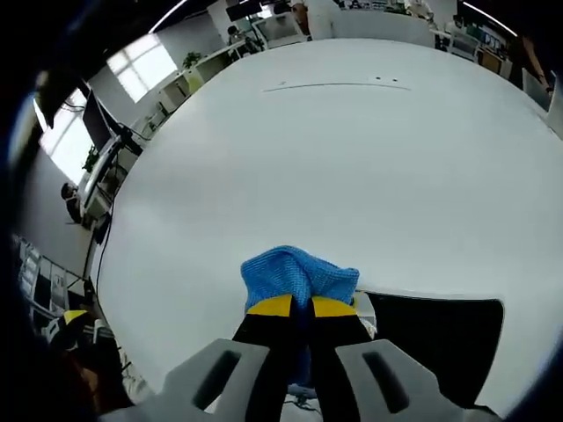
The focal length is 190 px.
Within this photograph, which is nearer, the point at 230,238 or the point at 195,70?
the point at 230,238

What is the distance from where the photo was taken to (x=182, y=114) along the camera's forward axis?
1.401 ft

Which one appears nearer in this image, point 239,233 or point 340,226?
point 340,226

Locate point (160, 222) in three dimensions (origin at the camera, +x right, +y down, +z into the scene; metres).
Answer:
(-0.190, 0.013, 0.221)

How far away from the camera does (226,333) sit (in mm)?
132

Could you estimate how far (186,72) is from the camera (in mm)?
2359

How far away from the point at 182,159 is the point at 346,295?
1.057 feet

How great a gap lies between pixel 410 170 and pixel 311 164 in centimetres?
10.6

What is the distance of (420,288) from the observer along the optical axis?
108 mm

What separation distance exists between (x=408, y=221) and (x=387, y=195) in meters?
0.032

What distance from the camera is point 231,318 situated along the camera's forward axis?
138mm

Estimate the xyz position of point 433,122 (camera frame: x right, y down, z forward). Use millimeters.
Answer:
(198, -128, 178)

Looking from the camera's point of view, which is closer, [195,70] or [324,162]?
[324,162]

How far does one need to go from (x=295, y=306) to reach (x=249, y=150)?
0.657 feet

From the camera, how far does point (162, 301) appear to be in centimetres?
16.2

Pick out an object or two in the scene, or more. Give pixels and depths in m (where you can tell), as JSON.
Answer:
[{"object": "mirror", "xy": [440, 347]}, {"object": "cleaning cloth", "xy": [299, 274], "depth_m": 0.104}]

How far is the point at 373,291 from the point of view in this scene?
4.71 inches

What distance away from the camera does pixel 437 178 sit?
0.144m
